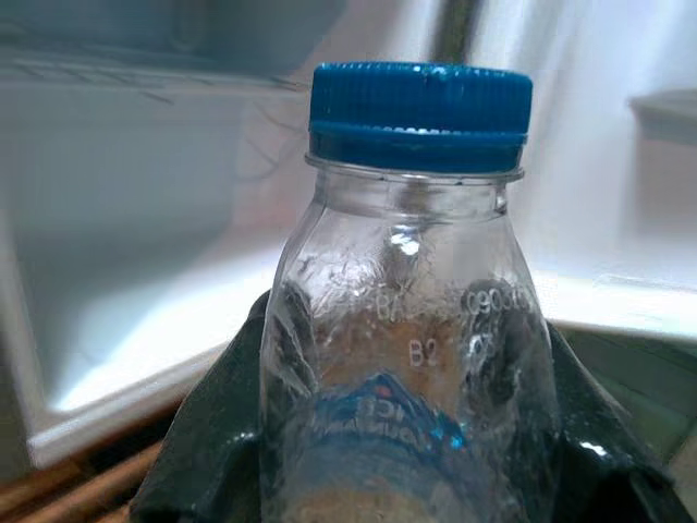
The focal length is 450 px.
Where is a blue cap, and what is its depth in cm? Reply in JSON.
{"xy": [412, 117], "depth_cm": 6.1}
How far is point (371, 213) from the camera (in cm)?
6.9
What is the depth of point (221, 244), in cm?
51.7
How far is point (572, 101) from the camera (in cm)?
40.1
